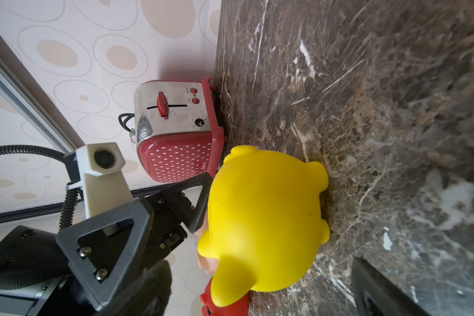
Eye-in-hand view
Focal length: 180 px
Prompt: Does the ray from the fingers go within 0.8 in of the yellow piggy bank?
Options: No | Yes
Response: Yes

